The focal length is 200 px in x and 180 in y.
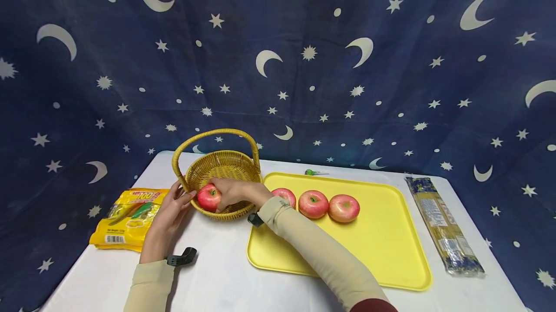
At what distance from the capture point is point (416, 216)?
22.47 inches

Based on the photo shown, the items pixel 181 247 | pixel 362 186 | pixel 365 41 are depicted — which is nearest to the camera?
pixel 365 41

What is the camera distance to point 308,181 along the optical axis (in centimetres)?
61.9

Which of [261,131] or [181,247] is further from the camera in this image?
[261,131]

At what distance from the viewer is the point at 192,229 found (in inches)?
21.03

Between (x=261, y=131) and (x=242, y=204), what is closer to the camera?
(x=242, y=204)

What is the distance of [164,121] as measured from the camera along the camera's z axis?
0.633m

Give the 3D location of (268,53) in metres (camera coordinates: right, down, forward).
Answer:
(-0.017, -0.253, 0.450)

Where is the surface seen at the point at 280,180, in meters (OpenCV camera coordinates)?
(0.011, 0.080, 0.613)

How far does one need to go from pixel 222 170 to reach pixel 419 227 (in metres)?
0.601

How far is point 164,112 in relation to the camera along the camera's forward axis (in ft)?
1.997

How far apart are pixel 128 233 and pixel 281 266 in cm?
35.7

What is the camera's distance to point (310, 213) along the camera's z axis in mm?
519

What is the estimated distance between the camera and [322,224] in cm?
55.1

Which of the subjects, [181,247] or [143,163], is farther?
[143,163]

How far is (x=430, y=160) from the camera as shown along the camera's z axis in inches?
26.64

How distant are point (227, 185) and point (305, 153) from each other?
331 mm

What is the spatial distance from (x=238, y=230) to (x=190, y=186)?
19.2cm

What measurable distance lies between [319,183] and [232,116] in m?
0.350

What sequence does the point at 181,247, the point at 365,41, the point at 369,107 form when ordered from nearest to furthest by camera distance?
the point at 365,41 → the point at 181,247 → the point at 369,107

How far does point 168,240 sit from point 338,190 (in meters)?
0.467

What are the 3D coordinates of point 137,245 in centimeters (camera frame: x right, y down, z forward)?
(-31.2, 22.4, 45.6)

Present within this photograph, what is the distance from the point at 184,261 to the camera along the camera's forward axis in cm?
44.4
